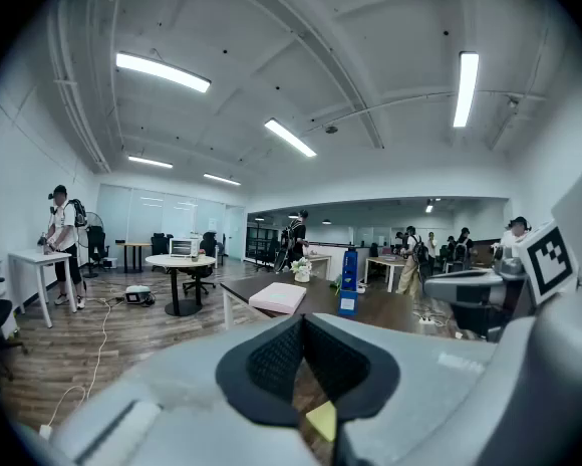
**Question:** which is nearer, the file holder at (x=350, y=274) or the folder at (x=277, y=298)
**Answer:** I'd say the folder.

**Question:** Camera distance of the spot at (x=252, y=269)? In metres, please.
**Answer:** Close to 4.7 metres.

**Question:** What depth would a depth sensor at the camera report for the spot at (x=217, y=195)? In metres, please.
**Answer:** I'd say 5.2 metres.

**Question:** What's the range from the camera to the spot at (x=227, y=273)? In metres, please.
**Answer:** Approximately 4.0 metres.

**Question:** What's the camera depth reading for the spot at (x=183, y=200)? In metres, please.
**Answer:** It's roughly 4.4 metres from the lens.

